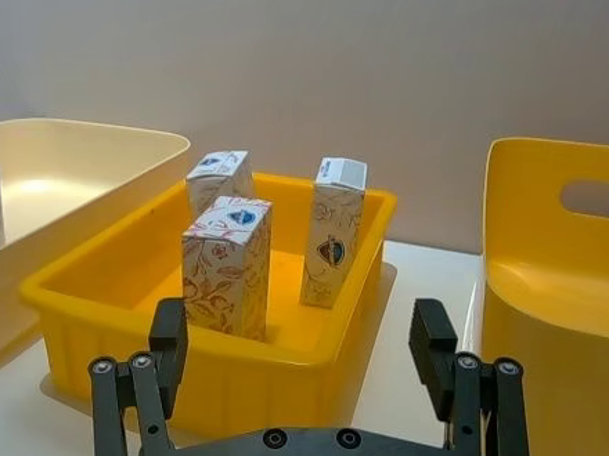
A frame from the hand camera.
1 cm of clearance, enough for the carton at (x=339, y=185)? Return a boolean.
False
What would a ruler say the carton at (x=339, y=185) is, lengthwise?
Roughly 11.0 cm at its longest.
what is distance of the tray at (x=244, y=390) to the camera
The tray at (x=244, y=390) sits about 26.4 cm away.
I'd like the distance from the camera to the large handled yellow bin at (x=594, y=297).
Roughly 44.0 cm.
